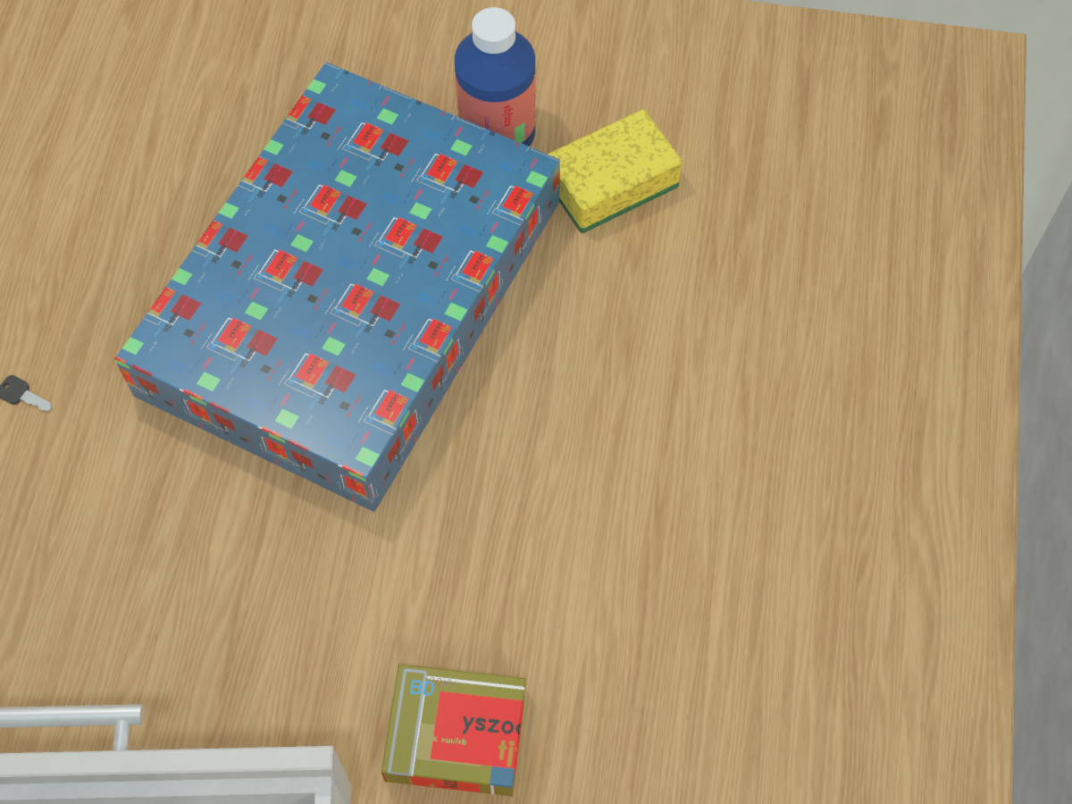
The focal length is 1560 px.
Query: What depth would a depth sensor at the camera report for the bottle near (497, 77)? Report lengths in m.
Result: 1.099 meters
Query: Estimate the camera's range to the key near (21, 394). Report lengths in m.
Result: 1.088 meters
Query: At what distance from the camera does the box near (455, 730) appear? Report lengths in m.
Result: 0.959 meters
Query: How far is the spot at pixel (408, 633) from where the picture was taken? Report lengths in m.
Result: 1.014 meters
